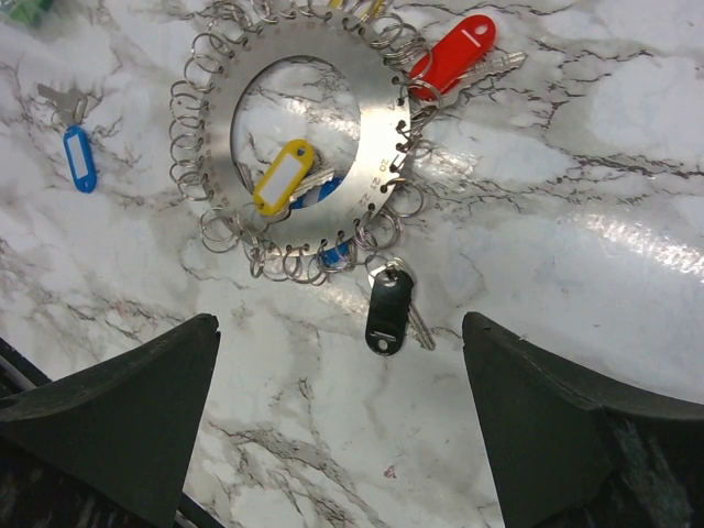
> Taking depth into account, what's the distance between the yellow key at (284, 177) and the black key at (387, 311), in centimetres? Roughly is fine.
10
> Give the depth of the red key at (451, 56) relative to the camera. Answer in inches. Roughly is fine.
8
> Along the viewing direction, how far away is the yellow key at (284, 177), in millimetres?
245
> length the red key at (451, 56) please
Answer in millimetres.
41
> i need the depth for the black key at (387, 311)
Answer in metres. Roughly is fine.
0.23
